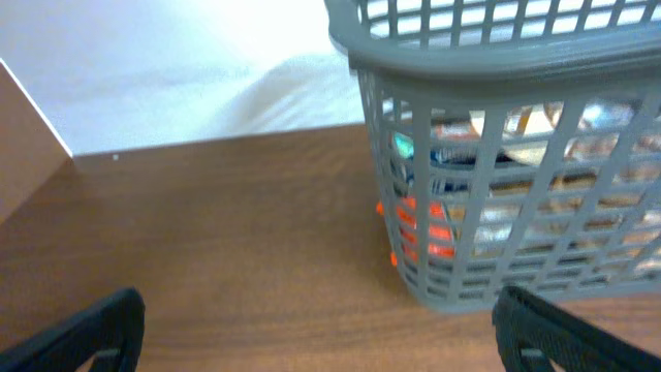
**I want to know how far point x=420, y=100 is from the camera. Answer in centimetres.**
Depth: 15.2 centimetres.

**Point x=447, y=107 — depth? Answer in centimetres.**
Close to 15.1 centimetres.

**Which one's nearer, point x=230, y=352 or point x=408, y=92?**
Should be point x=408, y=92.

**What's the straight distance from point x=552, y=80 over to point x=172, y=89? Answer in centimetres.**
I'd say 61.1 centimetres.

